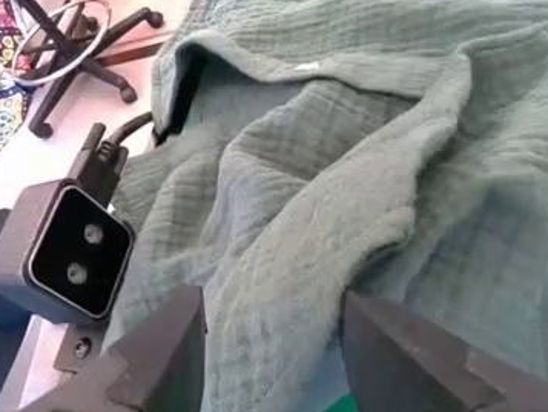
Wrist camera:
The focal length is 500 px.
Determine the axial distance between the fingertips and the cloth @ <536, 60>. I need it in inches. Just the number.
3

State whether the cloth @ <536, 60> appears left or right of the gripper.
right

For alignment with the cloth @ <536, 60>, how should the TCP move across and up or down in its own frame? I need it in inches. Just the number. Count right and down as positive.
[4, -2]

